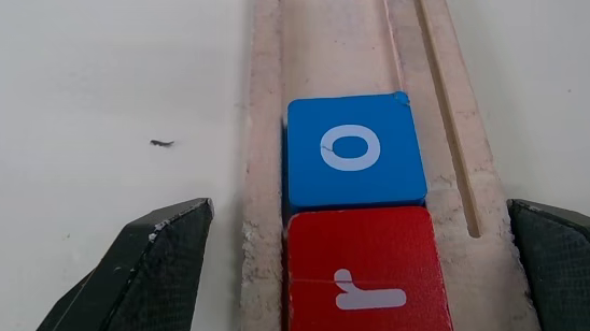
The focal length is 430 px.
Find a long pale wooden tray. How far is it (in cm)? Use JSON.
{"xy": [354, 22], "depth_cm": 13.3}
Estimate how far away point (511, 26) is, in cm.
14.1
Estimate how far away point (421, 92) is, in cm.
11.6
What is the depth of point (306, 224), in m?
0.092
